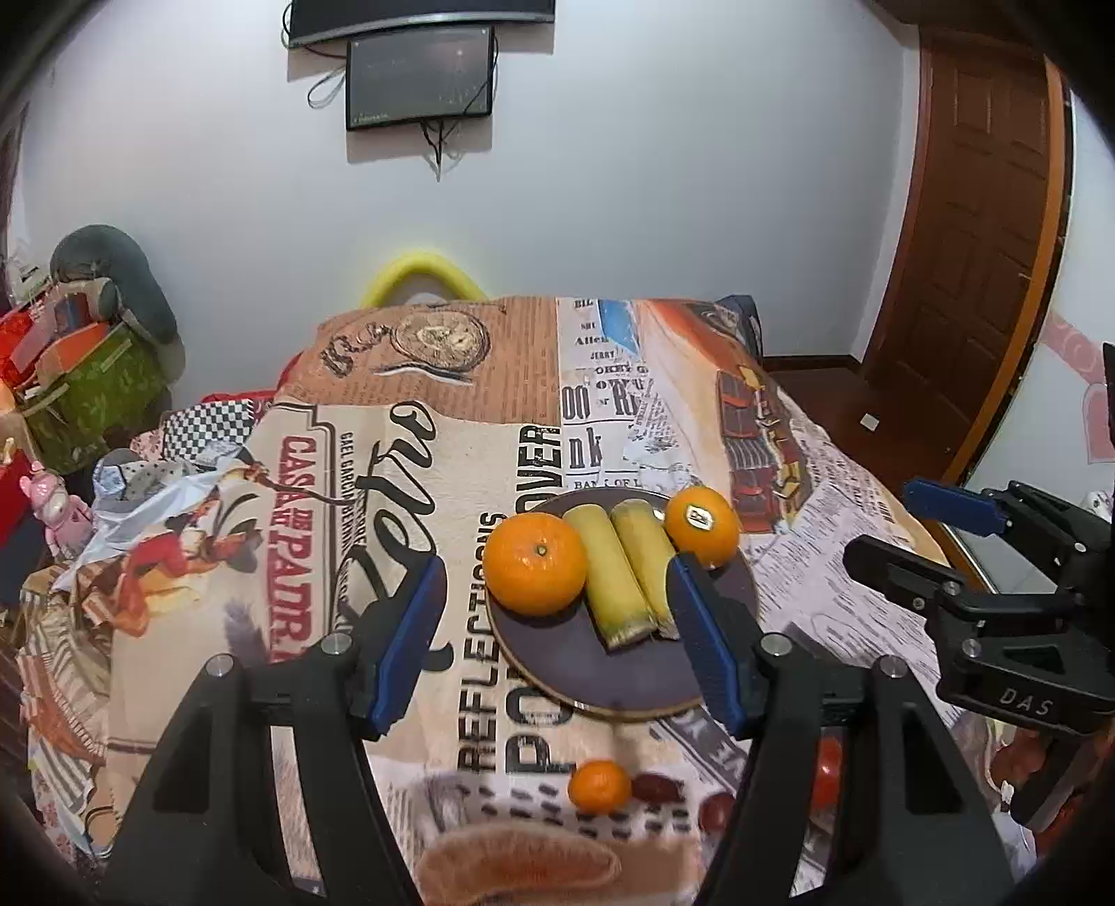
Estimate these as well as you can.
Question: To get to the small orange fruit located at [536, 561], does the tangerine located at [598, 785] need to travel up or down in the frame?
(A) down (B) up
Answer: B

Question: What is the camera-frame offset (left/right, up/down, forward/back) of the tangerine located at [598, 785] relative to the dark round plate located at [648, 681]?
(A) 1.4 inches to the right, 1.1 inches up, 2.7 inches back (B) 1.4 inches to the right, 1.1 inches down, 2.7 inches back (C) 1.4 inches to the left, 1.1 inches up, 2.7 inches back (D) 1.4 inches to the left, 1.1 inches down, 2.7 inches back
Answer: D

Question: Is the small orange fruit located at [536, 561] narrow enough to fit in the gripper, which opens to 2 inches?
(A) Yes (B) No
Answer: B

